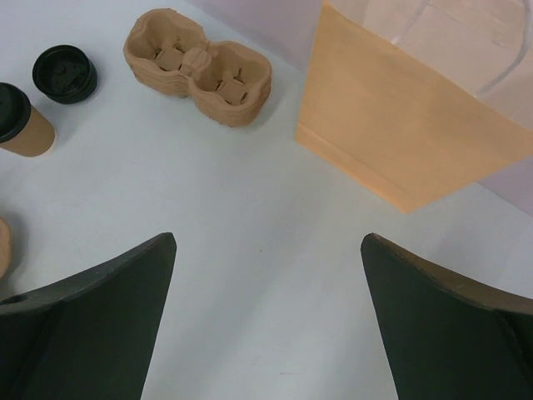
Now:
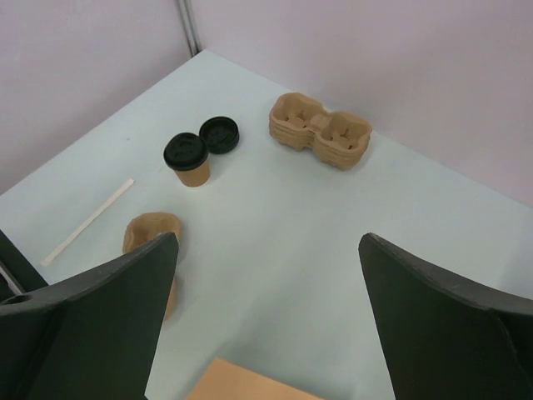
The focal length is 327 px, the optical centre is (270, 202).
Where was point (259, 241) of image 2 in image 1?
[121, 234]
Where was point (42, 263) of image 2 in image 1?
out of view
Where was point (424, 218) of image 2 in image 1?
[337, 196]
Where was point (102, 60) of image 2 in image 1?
out of view
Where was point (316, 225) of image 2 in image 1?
[196, 209]
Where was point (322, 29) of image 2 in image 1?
out of view
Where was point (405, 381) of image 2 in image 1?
on the gripper
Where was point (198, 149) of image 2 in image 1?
[8, 109]
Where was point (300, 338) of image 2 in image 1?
[167, 361]
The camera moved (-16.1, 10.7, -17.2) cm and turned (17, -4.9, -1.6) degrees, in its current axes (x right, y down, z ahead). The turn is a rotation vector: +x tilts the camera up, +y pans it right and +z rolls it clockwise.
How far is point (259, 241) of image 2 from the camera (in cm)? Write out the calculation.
Same point in image 1: (121, 234)
Lens distortion: small
Corrected for the turn = (121, 234) rotated by (-17, 4.9, 1.6) degrees = (142, 331)
Shift in x = 142 - 259 = -117 px
Pixels from centre = 142 - 270 = -128 px
Depth = (focal length * move right - pixels from centre * move ahead) / shift = (327 * (-16.1) - (-128) * (-17.2)) / (-117) = (-5264.7 - 2201.6) / (-117) = -7466.3 / (-117) = 63.8 cm
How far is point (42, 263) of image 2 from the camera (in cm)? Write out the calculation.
Same point in image 1: out of view, so can't triangulate
Estimated depth ≈ 63.7 cm
